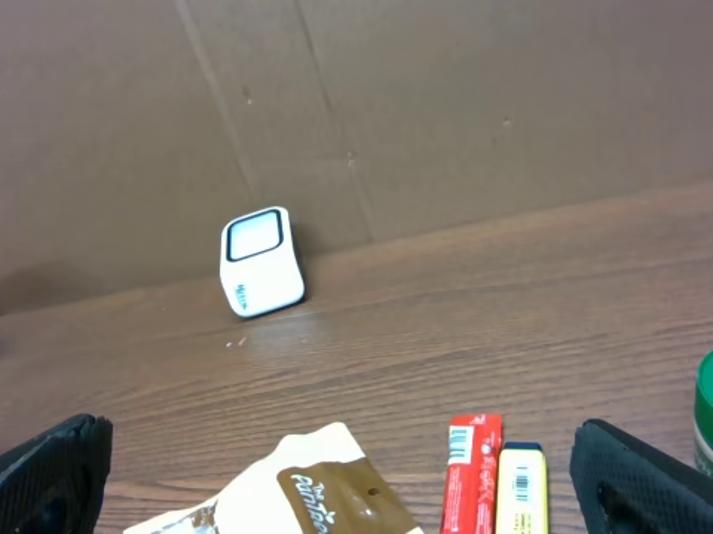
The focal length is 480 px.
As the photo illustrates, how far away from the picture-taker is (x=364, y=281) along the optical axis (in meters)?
0.56

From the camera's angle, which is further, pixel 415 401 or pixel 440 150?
pixel 440 150

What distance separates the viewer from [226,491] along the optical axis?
0.32 m

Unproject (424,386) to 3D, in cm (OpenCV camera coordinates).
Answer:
(5.2, 9.2, 37.3)

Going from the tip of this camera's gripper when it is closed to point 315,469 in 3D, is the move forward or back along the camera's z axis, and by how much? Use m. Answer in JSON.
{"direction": "forward", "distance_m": 0.211}

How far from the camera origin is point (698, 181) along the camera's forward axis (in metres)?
0.53

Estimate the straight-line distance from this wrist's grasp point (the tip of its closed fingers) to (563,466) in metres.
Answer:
0.23

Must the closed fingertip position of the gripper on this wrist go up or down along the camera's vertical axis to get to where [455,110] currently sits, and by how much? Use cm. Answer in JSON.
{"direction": "up", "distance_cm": 21.3}

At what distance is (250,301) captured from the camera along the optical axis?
1.795 feet

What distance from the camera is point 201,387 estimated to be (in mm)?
463

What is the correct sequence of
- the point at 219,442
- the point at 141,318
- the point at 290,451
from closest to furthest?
the point at 290,451 → the point at 219,442 → the point at 141,318

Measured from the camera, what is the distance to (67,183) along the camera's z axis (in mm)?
722

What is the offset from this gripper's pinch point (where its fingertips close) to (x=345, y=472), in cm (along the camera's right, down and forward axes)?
(-0.5, 9.7, 21.4)

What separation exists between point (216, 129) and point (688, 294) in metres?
0.54

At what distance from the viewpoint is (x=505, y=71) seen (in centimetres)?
51.9

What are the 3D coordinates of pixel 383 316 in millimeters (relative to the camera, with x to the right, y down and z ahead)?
(27, 49, 478)

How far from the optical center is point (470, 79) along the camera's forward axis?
531 mm

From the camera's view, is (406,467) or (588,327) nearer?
(406,467)

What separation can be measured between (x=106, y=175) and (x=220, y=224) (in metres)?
0.19

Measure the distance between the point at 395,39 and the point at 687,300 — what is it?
37.9cm

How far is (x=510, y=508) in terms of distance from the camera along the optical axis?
0.826 feet

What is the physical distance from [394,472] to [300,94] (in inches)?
17.43

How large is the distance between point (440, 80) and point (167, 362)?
43.6 centimetres

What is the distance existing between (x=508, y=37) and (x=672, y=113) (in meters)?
0.19

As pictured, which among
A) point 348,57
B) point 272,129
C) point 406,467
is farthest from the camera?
point 272,129

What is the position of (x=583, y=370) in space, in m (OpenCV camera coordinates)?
(0.158, 0.072, 0.340)

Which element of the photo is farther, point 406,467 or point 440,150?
point 440,150
